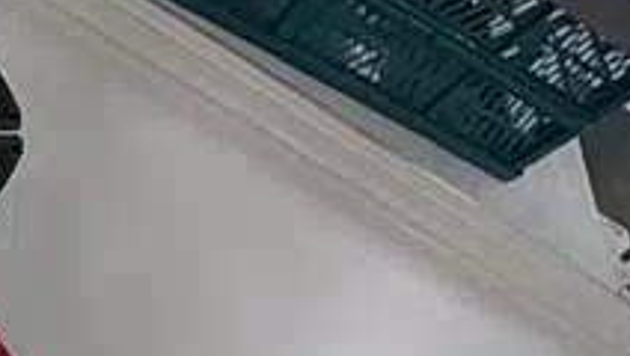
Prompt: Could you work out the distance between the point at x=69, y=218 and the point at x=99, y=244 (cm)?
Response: around 1.7 centimeters

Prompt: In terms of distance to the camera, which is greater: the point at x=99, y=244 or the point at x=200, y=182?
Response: the point at x=200, y=182

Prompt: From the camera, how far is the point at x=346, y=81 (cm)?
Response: around 41.7 centimeters

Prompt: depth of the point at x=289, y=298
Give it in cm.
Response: around 31.0 centimeters

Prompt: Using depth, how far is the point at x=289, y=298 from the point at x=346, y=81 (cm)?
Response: around 16.3 centimeters

